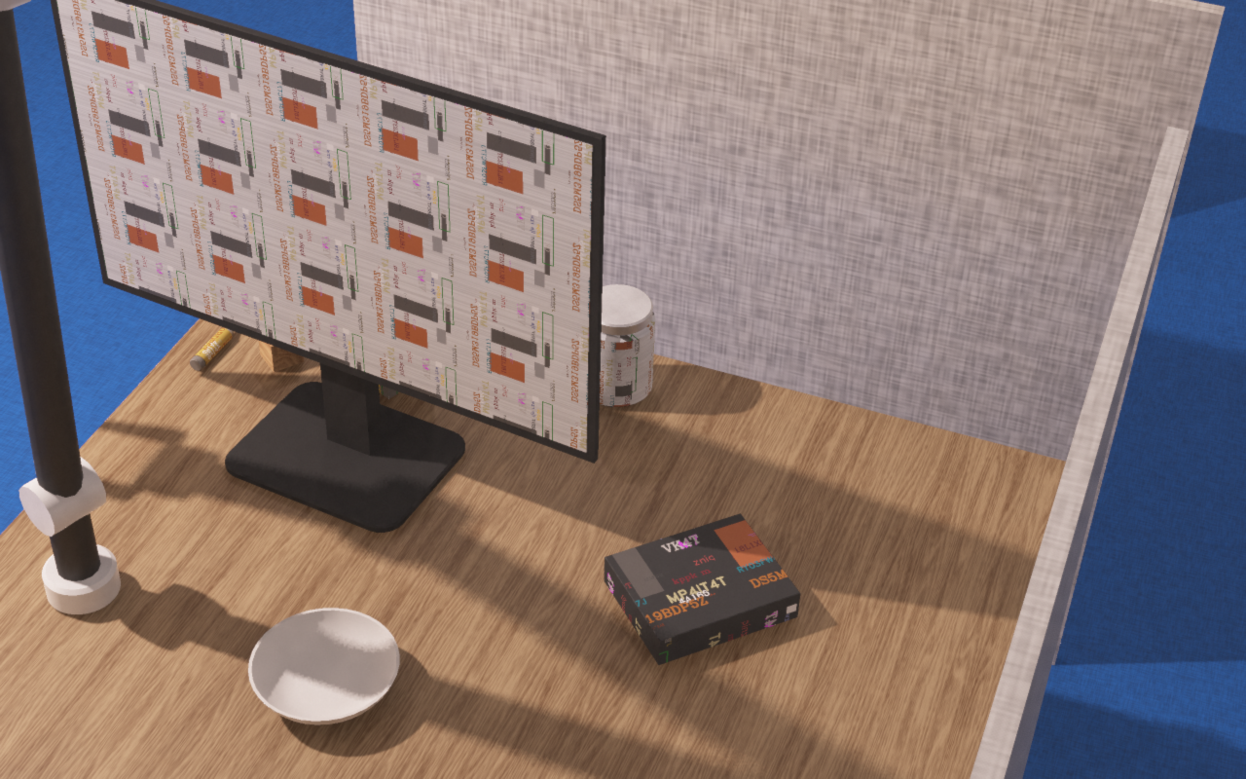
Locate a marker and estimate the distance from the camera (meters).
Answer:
(210, 349), 2.150 meters

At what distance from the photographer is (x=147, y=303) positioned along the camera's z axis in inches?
128.09

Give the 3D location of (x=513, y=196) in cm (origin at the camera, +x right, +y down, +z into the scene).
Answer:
(-9.9, -17.4, 169.8)

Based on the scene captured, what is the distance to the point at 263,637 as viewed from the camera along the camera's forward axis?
5.869ft

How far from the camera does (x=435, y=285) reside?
181.2cm

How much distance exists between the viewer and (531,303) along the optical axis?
1.765 m

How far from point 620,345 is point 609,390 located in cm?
6.6

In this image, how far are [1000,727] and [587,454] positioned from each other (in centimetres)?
70.5

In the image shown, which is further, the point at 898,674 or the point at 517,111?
the point at 898,674

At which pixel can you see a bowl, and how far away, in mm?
(324, 665), 1805 mm

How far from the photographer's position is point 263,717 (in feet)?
5.771

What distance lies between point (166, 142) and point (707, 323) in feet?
2.875

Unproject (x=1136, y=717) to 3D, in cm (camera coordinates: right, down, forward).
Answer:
(70.9, 45.2, 260.0)

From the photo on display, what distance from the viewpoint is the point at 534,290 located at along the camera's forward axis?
5.753 ft

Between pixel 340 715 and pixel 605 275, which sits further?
pixel 605 275

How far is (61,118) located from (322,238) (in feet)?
6.748

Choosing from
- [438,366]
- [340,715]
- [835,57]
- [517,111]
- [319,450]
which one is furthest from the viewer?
[835,57]

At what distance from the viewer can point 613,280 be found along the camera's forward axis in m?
2.538

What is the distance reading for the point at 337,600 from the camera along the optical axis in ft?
6.155
